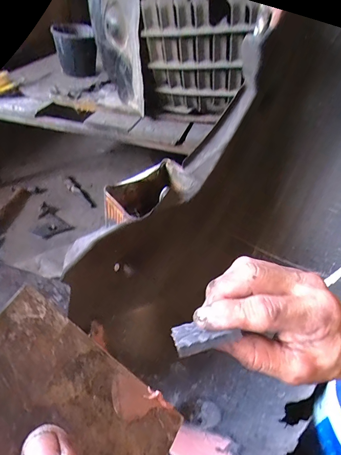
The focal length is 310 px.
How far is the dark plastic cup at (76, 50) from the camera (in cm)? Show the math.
Endpoints: (74, 23), (74, 77)
True size: about 15.0 cm
Size in the image = 77 - 23 = 54 px
Distance from the camera = focal length * true size / size in the image = 310 * 15.0 / 54 = 86.1 cm
